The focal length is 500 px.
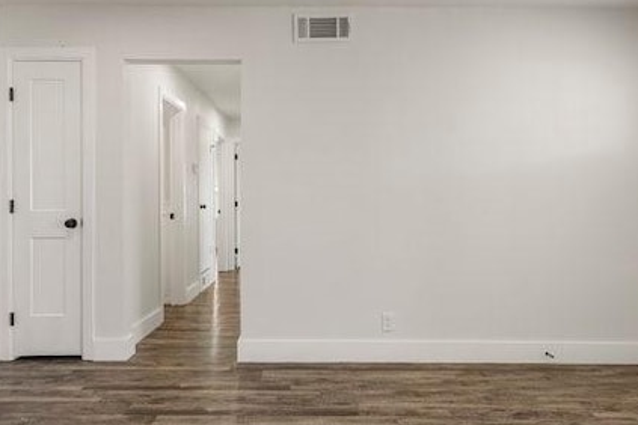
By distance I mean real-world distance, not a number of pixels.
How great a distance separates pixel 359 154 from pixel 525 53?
1.37 metres

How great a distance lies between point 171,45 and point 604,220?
3268 millimetres

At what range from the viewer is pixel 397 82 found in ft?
11.4

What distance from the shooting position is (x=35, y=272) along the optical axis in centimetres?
354

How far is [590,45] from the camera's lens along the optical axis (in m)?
3.46

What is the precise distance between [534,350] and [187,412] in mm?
2348

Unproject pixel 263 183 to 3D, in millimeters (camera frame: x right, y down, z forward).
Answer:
(-391, -209, 3513)

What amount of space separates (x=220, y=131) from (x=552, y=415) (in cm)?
631

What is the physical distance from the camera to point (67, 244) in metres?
3.54

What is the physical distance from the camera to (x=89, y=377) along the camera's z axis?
326 centimetres

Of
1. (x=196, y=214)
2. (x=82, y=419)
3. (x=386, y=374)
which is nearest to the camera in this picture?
(x=82, y=419)

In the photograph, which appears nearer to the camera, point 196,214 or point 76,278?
point 76,278

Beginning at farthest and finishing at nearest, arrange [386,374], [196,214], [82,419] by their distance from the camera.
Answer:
[196,214], [386,374], [82,419]

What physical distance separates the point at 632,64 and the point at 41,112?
4.16 meters

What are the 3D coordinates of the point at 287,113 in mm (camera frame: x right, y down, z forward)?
(-222, -696, 3497)

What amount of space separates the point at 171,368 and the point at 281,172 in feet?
4.99

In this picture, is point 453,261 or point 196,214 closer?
point 453,261

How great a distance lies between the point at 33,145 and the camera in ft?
11.5

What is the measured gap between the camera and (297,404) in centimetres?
281

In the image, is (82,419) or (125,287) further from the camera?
(125,287)

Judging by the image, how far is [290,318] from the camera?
11.6 feet

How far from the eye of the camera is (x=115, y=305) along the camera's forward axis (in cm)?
355

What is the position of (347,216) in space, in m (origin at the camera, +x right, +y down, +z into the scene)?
(0.20, 0.02, 3.52)
